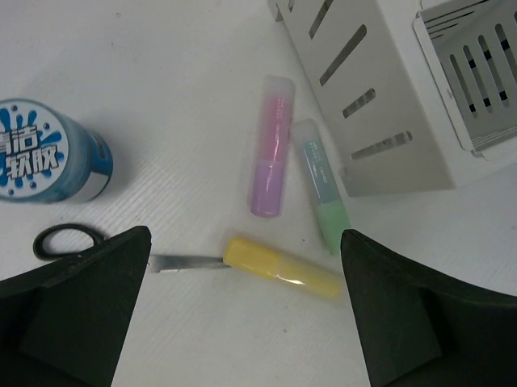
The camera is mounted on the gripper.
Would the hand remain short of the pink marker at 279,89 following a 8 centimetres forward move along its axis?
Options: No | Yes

Yes

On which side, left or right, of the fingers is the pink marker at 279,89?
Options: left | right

right

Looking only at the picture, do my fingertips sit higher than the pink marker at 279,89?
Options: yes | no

no

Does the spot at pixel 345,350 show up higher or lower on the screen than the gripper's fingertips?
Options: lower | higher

lower

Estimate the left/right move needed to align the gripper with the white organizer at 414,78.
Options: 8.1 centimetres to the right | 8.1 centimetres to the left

8.1 centimetres to the right

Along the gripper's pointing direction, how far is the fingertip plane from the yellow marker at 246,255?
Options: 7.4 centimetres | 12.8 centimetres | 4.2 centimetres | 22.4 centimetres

4.2 centimetres

